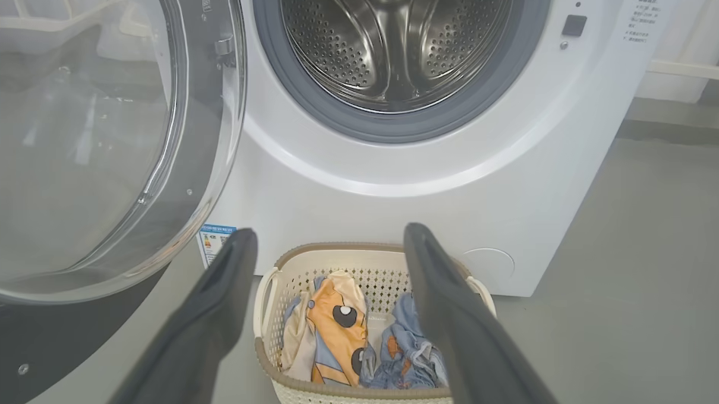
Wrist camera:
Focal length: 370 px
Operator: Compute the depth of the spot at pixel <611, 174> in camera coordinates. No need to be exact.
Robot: 42 inches
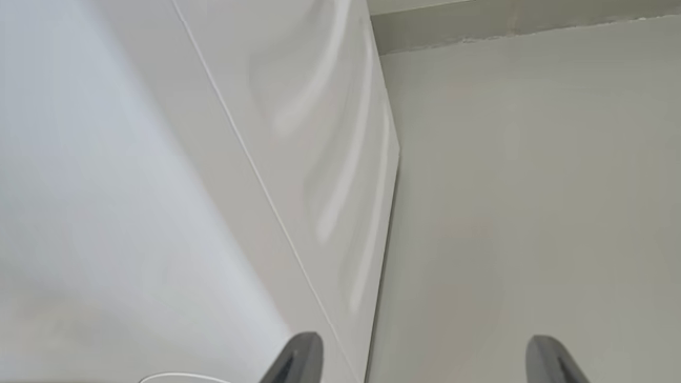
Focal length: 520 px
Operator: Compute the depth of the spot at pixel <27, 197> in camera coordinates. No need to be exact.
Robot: 11 inches
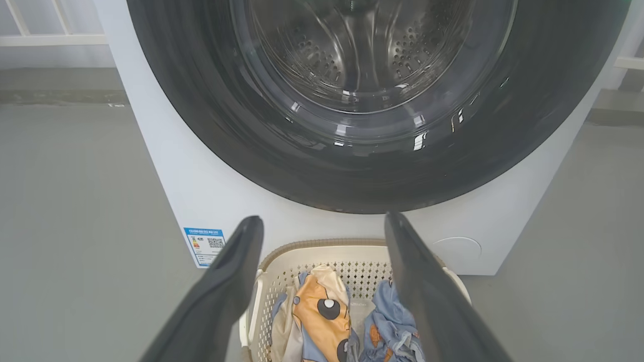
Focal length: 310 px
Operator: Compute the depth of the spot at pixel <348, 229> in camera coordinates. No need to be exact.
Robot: 20 inches
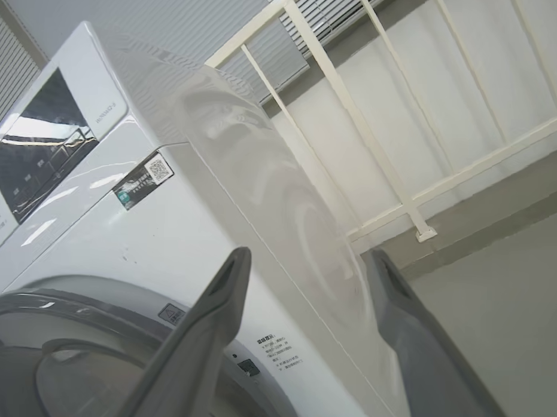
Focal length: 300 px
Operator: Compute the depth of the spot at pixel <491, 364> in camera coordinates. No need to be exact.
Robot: 25 inches
